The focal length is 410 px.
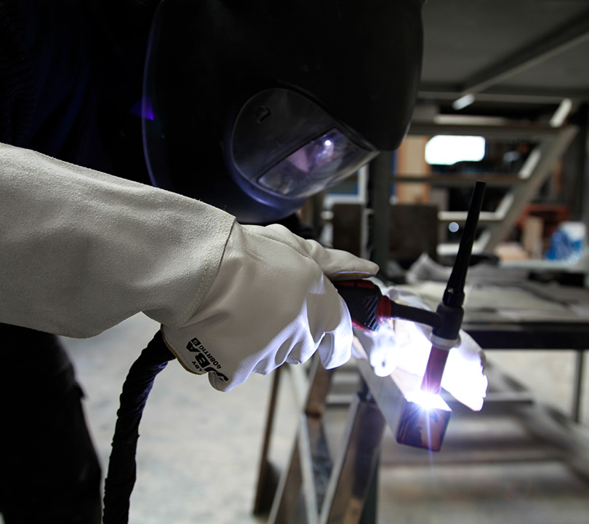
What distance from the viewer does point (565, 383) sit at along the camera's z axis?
7.72 ft

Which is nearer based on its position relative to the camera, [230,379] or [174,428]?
[230,379]

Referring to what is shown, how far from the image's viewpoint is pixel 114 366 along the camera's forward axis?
2.51 meters

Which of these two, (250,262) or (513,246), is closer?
(250,262)

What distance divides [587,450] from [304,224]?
1.72 m

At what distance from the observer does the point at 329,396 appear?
6.91ft

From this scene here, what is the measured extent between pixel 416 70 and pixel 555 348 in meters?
0.83

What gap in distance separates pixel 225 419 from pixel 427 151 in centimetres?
393

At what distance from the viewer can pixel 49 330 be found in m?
0.35

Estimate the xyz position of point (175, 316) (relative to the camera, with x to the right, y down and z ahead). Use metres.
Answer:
(-0.11, 0.05, 0.38)

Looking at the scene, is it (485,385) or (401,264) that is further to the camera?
(401,264)

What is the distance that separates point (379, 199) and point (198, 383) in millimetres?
1662

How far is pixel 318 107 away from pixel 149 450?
1610mm

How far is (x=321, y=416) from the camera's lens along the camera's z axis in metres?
1.16

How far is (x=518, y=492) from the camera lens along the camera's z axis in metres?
1.50

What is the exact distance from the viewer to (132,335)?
3049 mm

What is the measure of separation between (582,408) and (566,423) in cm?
23

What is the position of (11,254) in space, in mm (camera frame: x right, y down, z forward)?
(-222, -6, 318)

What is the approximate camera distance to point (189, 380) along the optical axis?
2.29 meters

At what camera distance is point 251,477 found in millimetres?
1586

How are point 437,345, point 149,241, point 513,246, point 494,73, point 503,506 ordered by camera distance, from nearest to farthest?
point 149,241 → point 437,345 → point 503,506 → point 494,73 → point 513,246

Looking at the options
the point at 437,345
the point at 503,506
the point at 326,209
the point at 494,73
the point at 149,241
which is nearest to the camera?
the point at 149,241

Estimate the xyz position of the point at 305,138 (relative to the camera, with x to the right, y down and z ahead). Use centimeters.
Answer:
(2, -19, 64)
